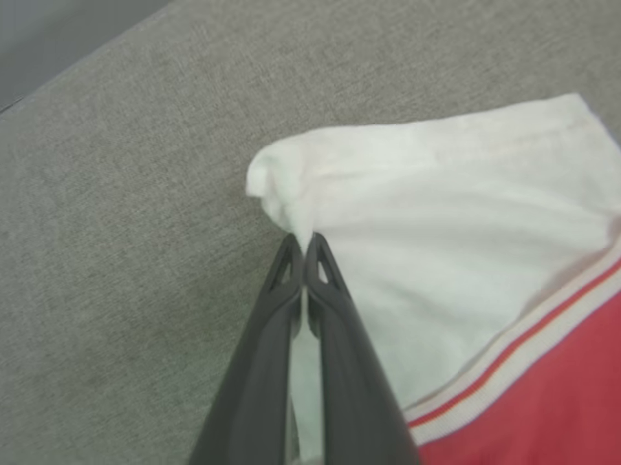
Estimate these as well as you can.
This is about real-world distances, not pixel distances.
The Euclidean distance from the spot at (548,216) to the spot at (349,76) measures 9.0 centimetres.
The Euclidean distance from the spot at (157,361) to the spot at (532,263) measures 14.4 centimetres.
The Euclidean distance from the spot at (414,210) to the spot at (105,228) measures 11.5 centimetres.
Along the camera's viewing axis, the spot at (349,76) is 11.6 centimetres out.
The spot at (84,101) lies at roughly 11.7 centimetres from the camera.
